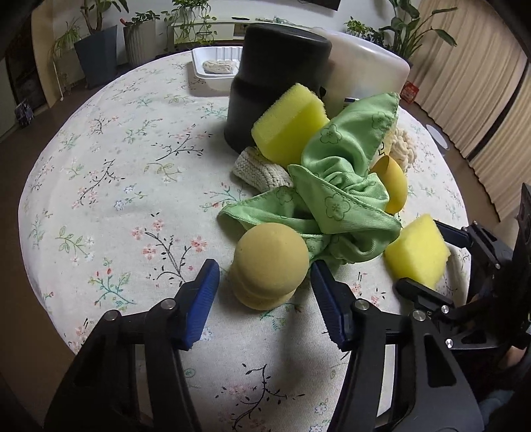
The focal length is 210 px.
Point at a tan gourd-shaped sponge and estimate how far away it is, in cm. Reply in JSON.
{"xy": [269, 263], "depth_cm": 8.0}
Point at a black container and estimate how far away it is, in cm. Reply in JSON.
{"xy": [275, 83], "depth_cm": 12.6}
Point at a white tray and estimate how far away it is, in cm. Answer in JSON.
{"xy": [216, 66], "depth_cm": 26.4}
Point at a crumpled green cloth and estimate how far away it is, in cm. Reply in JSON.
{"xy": [339, 199], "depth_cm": 10.1}
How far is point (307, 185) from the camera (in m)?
0.115
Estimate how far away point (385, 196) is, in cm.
10.5
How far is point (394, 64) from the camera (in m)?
0.130
